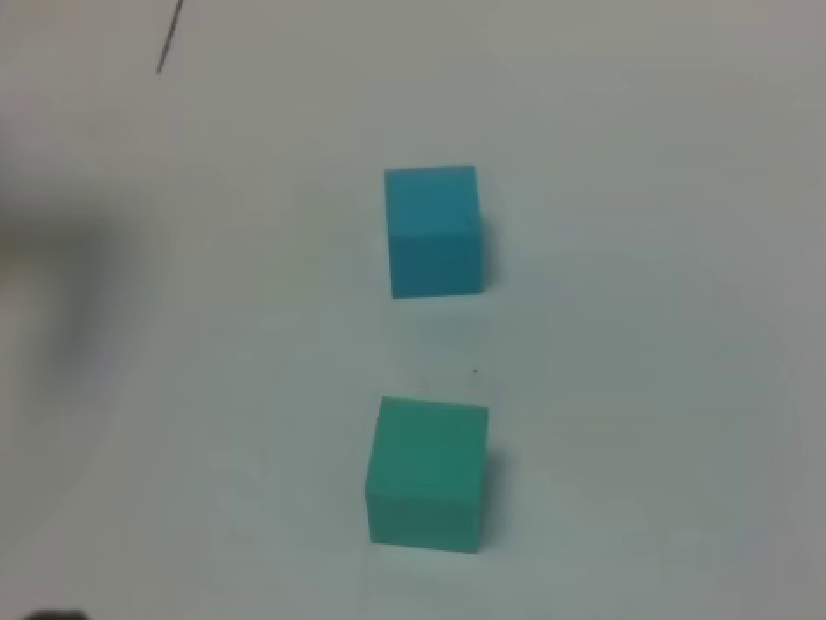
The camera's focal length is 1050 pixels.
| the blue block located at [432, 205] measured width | 4.0 cm. |
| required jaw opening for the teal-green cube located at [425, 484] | 3.9 cm. |
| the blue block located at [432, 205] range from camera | 44.0 cm. |
